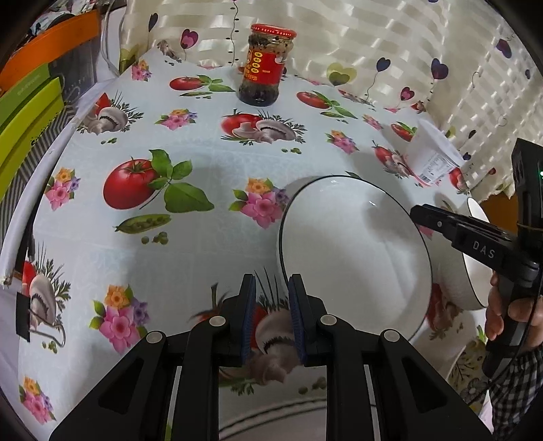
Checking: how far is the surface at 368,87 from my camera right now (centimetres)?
40 cm
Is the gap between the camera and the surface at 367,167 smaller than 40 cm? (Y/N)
Y
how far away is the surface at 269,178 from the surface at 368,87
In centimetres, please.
43 cm
